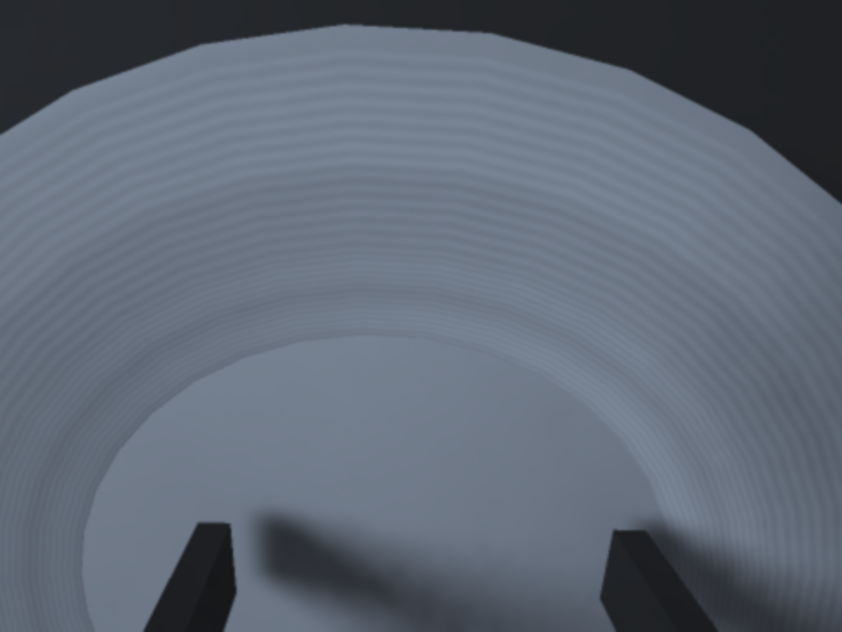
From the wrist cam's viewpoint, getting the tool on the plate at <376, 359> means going up.
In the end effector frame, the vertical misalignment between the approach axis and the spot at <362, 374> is 40 millimetres up.
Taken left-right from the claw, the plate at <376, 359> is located 9 millimetres to the left.
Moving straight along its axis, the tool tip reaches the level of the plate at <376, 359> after 7 millimetres.
